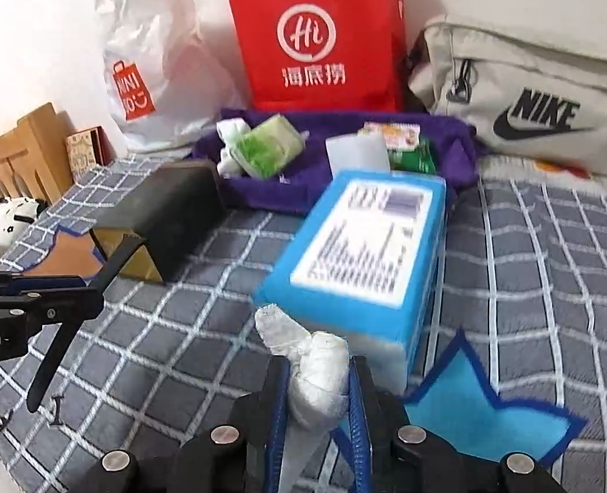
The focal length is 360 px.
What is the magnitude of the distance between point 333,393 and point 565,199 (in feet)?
1.189

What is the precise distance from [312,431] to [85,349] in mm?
237

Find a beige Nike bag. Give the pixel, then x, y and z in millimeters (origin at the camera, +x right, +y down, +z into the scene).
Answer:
(536, 102), at (282, -184, 345)

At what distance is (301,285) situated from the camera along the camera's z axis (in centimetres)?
19.4

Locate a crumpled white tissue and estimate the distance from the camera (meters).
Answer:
(311, 373), 0.107 meters

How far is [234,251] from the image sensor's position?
321 mm

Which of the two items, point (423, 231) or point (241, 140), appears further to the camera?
point (241, 140)

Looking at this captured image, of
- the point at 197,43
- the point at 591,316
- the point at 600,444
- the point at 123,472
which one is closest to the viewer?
the point at 123,472

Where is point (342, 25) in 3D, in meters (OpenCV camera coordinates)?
(0.047, -0.294, 0.404)

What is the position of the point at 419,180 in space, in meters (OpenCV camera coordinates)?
(0.087, -0.051, 0.259)

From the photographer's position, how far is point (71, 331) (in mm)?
175

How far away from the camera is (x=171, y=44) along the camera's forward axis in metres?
0.435

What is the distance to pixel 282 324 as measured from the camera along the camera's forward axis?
12.6 cm

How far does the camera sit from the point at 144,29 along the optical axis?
1.367ft

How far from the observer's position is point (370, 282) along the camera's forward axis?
0.188 m

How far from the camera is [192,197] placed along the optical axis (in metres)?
0.319

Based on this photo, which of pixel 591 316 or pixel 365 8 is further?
pixel 365 8

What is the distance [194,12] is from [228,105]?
0.557 ft

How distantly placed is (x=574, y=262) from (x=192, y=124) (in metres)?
0.536
